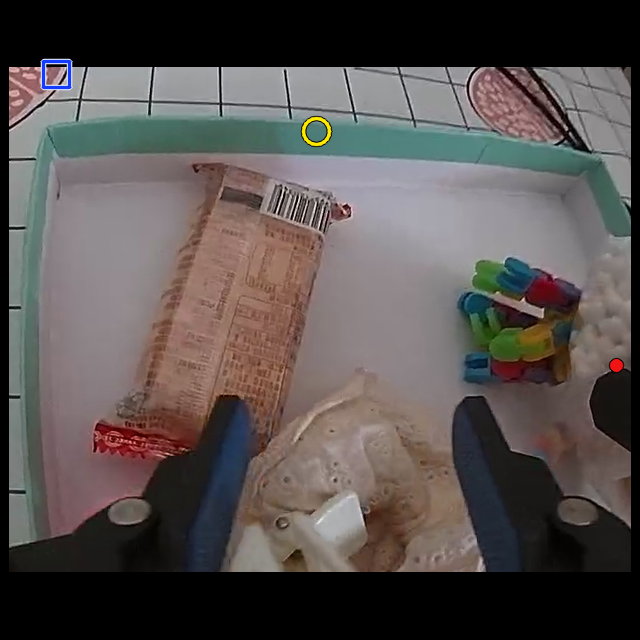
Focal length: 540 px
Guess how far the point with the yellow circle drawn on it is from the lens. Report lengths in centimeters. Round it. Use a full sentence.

The distance between the camera and the point with the yellow circle drawn on it comes out to 18cm.

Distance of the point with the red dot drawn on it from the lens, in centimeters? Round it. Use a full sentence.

The range from the camera to the point with the red dot drawn on it is 14cm.

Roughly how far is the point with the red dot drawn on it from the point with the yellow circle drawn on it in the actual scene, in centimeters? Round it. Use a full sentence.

The point with the red dot drawn on it and the point with the yellow circle drawn on it sit about 12cm from each other.

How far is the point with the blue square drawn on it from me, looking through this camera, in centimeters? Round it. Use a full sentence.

The range from the camera to the point with the blue square drawn on it is 19cm.

